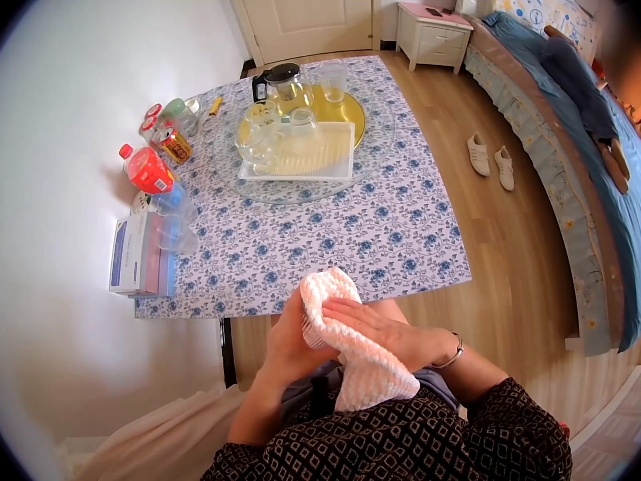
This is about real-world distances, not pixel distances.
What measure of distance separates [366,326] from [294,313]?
0.281 ft

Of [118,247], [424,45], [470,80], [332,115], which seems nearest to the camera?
[118,247]

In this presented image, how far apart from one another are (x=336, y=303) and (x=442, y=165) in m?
1.256

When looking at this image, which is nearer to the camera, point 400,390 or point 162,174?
point 400,390

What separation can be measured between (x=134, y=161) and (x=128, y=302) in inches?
14.11

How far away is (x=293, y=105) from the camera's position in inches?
22.96

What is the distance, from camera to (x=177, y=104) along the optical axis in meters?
0.584

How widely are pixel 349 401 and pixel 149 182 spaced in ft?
1.836

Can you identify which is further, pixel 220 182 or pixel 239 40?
pixel 239 40

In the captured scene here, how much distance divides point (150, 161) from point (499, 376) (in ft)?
2.445

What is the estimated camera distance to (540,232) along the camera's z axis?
3.323ft

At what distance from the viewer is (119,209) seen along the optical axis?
1.592 ft

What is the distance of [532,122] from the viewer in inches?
37.48

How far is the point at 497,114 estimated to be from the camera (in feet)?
4.112

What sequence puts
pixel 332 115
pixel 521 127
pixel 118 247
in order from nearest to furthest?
pixel 118 247 → pixel 332 115 → pixel 521 127

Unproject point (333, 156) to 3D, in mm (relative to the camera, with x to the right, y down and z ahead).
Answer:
(29, -186, 523)

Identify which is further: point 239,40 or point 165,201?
point 239,40

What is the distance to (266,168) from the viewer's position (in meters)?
0.517

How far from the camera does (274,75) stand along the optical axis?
47.5 centimetres

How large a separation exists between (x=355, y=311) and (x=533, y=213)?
1.468 m

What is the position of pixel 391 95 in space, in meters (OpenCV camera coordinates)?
(0.205, -0.426, 0.610)

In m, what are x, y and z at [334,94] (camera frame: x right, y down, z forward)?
(0.036, -0.385, 0.568)

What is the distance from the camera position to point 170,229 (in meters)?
0.514
